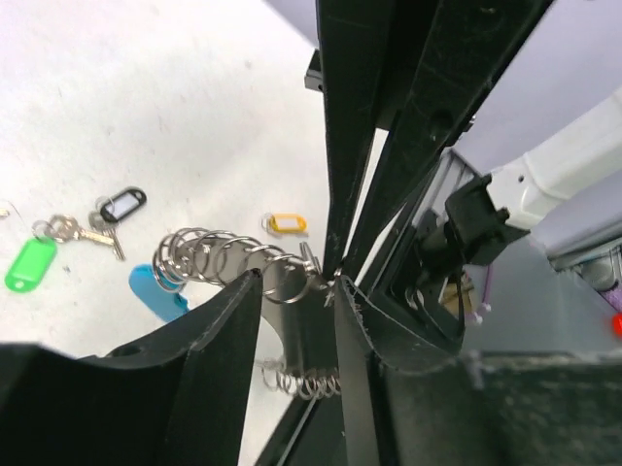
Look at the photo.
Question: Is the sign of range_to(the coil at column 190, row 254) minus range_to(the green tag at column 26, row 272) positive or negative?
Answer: negative

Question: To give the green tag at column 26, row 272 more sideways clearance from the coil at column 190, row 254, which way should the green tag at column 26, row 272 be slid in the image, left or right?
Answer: left

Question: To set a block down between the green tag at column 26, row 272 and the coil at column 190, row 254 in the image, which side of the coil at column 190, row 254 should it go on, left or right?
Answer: left

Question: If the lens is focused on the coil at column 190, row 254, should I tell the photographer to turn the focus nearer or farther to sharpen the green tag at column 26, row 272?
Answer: farther

